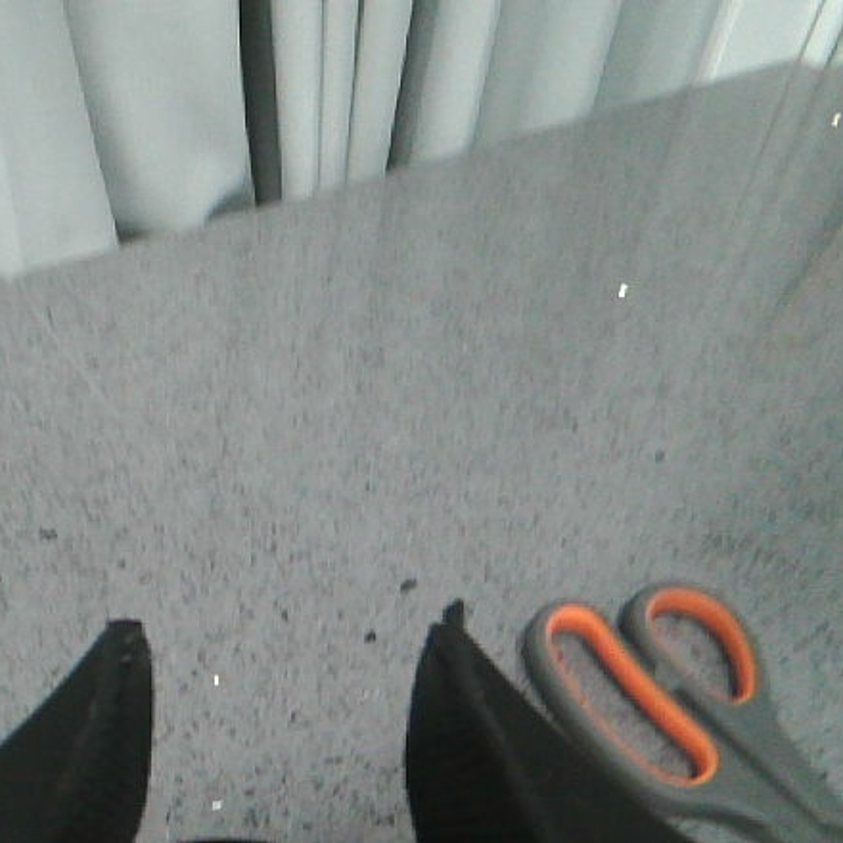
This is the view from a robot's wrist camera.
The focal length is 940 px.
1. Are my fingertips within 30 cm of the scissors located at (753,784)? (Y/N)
Y
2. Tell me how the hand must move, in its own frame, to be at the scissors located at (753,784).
right by 13.6 cm, then down by 12.3 cm, then forward by 12.2 cm
